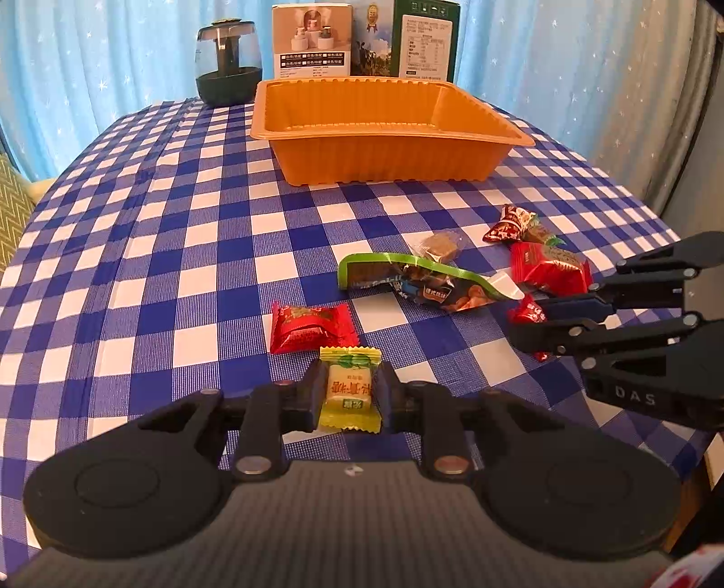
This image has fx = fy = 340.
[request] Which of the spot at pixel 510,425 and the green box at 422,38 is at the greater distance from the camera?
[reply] the green box at 422,38
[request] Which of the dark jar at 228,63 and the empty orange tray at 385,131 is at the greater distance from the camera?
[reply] the dark jar
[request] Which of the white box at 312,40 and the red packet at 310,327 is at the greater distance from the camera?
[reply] the white box
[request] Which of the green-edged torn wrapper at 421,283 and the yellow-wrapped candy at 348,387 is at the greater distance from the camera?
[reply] the green-edged torn wrapper
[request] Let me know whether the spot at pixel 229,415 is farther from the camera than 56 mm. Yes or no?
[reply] yes
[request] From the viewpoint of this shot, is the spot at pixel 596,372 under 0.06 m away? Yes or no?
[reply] no
